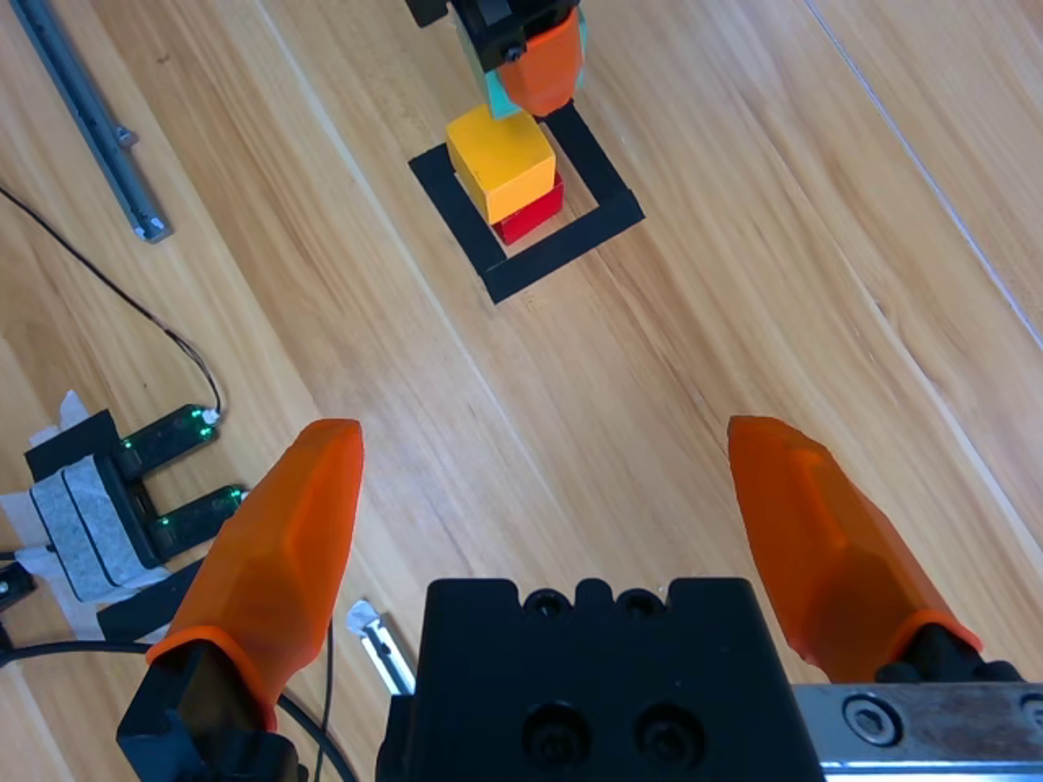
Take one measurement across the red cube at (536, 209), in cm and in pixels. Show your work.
Actual size ≈ 4.4 cm
Opposite edges: (502, 238), (563, 187)
Size in pixels = √((563 − 502)² + (238 − 187)²) = 80 px
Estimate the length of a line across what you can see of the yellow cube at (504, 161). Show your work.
Actual size ≈ 5.1 cm
Opposite edges: (475, 110), (529, 203)
Size in pixels = √((529 − 475)² + (203 − 110)²) = 108 px
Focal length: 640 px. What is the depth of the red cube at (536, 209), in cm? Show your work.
Depth = focal length × actual size / size in pixels = 640 × 4.4 / 80 = 35.2 cm
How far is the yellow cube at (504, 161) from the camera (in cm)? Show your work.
Depth = focal length × actual size / size in pixels = 640 × 5.1 / 108 = 30.2 cm
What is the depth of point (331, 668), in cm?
35.9
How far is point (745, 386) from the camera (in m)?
0.366
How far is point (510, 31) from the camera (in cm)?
18.0
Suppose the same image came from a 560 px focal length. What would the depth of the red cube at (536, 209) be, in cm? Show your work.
Depth = focal length × actual size / size in pixels = 560 × 4.4 / 80 = 30.8 cm
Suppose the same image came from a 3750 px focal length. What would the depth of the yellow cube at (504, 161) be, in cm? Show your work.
Depth = focal length × actual size / size in pixels = 3750 × 5.1 / 108 = 177.1 cm
